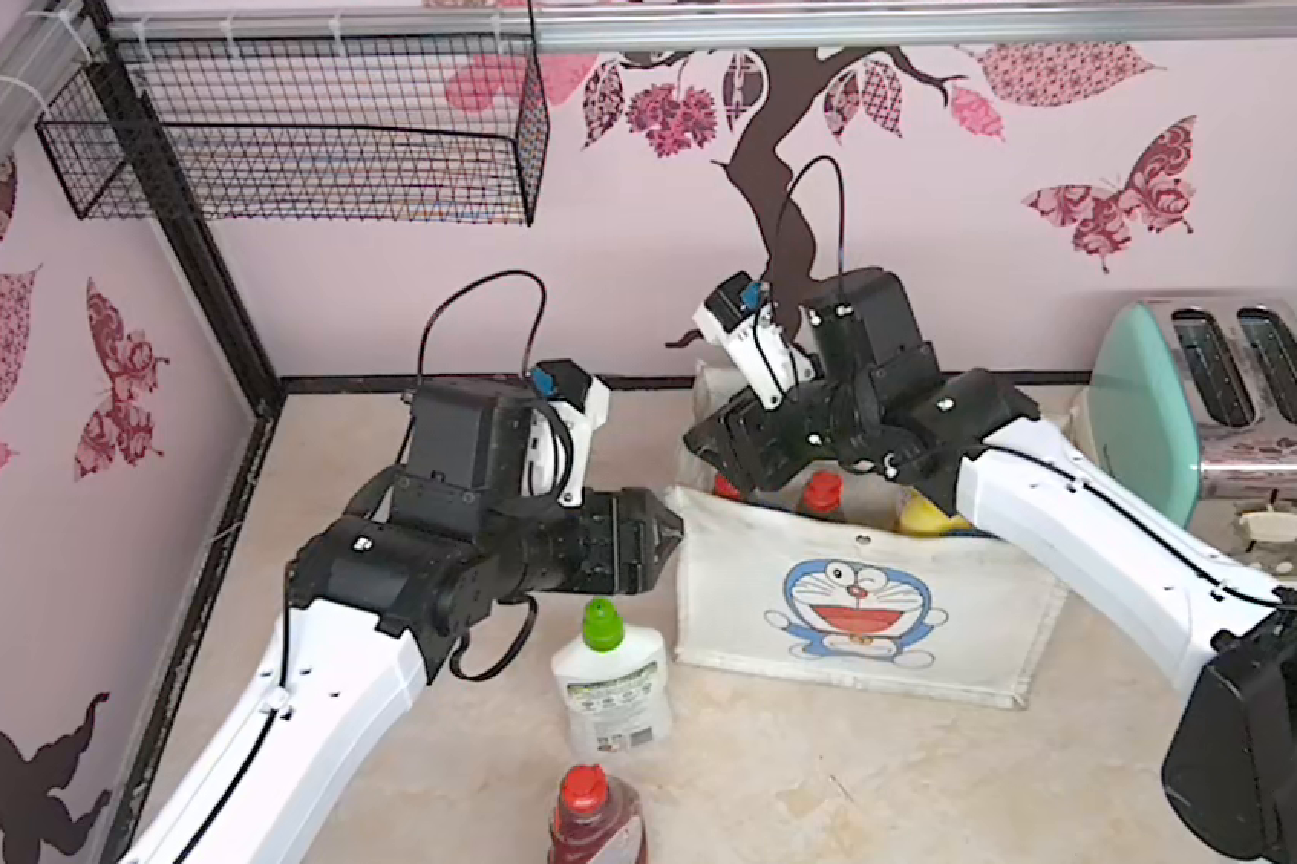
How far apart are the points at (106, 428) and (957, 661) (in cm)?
77.8
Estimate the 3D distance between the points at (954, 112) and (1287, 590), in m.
0.65
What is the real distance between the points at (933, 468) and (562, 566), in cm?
23.1
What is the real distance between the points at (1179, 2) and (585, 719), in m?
0.79
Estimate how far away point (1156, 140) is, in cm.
108.3
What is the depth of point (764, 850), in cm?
90.1
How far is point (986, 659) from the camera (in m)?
0.95
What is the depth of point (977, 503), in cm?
64.6
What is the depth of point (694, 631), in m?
0.98
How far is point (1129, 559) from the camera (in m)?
0.58
